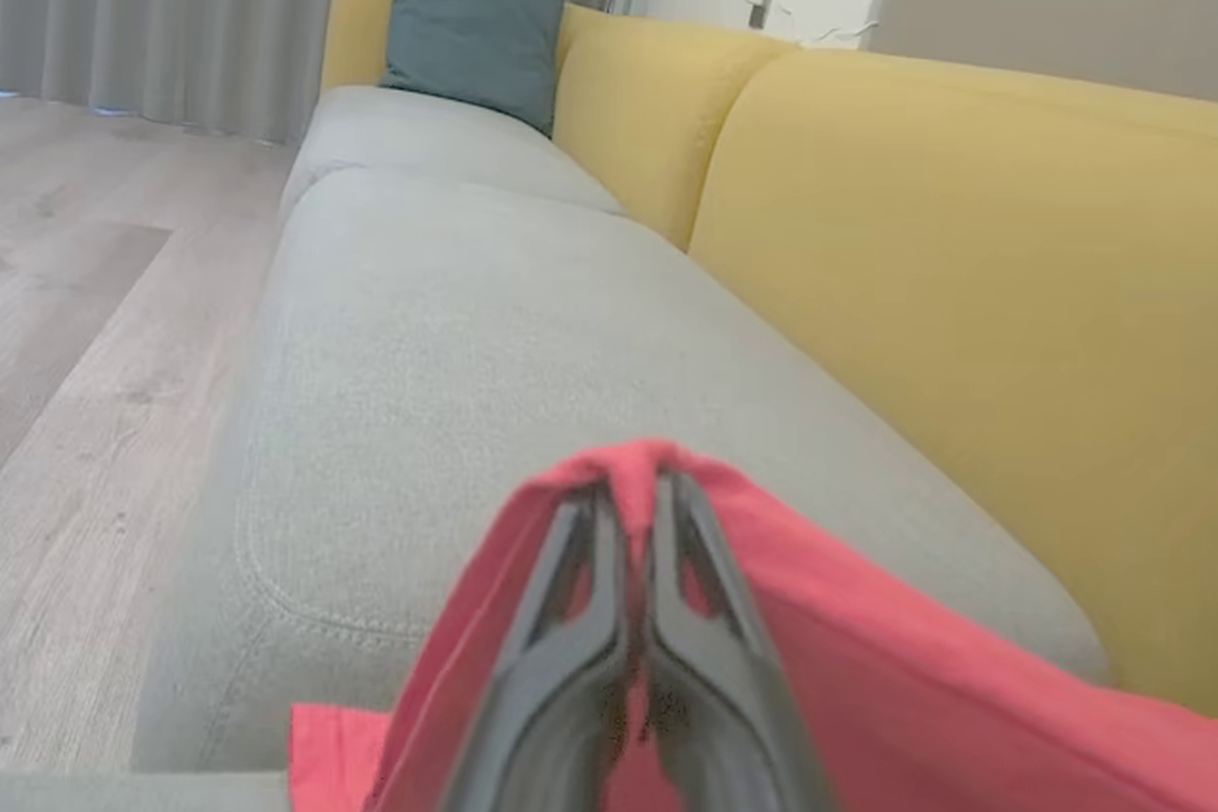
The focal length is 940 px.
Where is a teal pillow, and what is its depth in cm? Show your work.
Location: (472, 2)
Endpoints: (392, 6), (554, 54)
Size in the image = sqrt((554 - 392)^2 + (54 - 6)^2) = 169 px
True size: about 43.6 cm
Distance = focal length * true size / size in the image = 940 * 43.6 / 169 = 242.5 cm
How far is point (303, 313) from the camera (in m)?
0.770
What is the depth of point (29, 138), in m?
2.566
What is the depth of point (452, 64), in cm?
243.2
